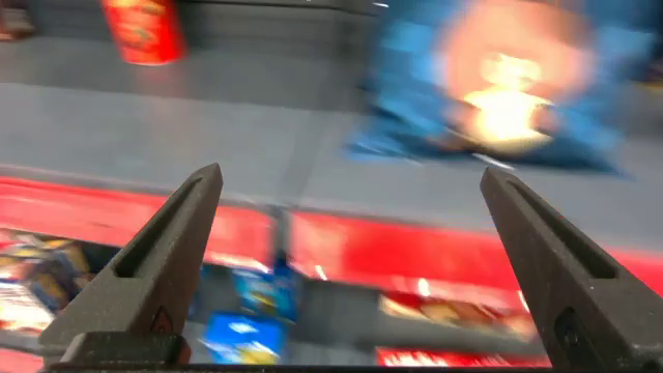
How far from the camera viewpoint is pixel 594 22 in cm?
23.8

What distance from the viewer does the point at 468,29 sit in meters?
0.241

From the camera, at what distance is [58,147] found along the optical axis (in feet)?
0.928

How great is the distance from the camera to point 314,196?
0.244 m

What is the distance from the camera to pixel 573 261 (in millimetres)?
81

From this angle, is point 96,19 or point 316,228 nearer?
point 316,228

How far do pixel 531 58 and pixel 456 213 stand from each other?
129 millimetres

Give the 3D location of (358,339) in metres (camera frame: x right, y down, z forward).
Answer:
(0.050, 0.259, 0.577)

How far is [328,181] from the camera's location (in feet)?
0.842

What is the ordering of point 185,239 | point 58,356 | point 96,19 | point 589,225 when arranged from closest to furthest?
point 58,356 < point 185,239 < point 589,225 < point 96,19

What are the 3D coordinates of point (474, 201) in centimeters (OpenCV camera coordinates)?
(10.4, 1.1, 24.3)

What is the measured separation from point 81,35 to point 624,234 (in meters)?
0.661

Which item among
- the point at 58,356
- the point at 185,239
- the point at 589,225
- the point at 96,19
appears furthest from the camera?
the point at 96,19

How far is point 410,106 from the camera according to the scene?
0.262 m

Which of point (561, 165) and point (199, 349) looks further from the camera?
point (199, 349)

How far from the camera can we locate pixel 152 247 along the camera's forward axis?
8.5 cm

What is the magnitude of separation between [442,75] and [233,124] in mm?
190

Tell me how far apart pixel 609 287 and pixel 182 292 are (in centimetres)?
10.1

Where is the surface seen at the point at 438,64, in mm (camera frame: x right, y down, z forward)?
(80, -90, 250)

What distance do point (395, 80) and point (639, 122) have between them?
0.897 ft

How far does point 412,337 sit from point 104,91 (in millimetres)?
570

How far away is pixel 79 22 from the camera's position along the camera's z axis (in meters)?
0.482

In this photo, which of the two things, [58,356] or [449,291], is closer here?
[58,356]
